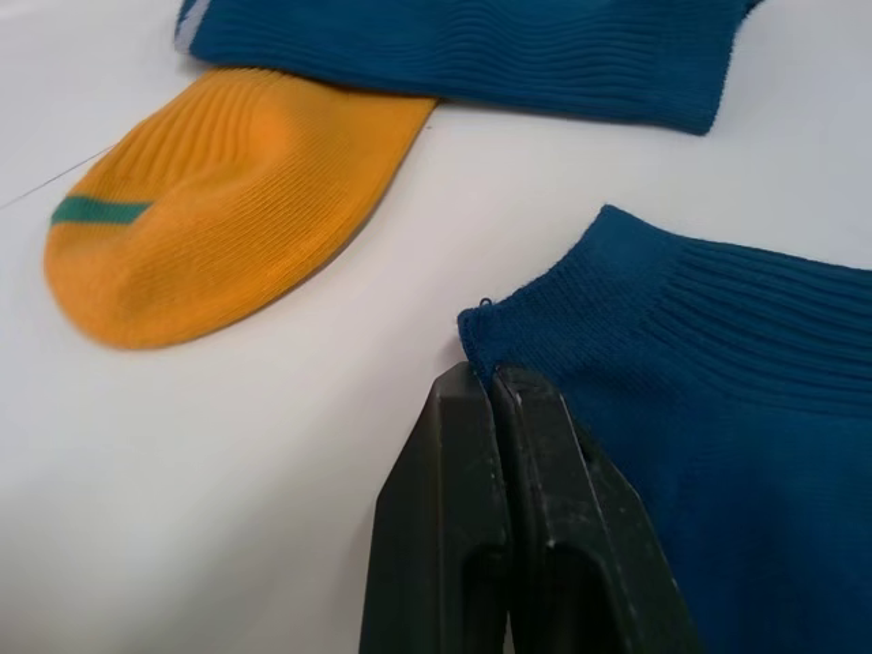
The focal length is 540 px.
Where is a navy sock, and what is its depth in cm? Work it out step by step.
Location: (616, 60)
Edge pixels: (251, 66), (726, 66)
Size in pixels = 726 - 251 = 475 px
Physical size ≈ 14.2 cm
Depth = focal length * physical size / size in pixels = 540 * 14.2 / 475 = 16.1 cm
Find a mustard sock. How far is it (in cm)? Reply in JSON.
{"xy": [235, 190], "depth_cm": 12.9}
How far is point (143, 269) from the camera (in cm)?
11.8
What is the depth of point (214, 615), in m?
0.082
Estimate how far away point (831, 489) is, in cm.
8.6
